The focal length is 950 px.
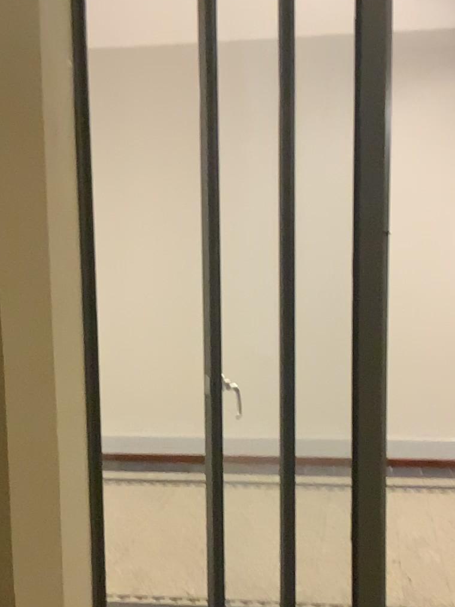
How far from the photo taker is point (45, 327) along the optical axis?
2.59 metres

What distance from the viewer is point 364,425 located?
9.02 feet

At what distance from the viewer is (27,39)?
2.55 metres

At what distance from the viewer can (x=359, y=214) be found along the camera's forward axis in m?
2.66

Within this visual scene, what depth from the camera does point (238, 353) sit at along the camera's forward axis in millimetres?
3491

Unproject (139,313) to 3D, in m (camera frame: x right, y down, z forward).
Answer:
(-0.27, 0.03, 2.91)

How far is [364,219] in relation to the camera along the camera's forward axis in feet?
8.73

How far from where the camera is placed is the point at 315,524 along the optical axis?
408 cm

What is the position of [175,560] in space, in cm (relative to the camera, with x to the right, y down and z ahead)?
(-23, 114, 418)

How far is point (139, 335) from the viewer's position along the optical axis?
291 cm

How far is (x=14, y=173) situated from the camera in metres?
2.55
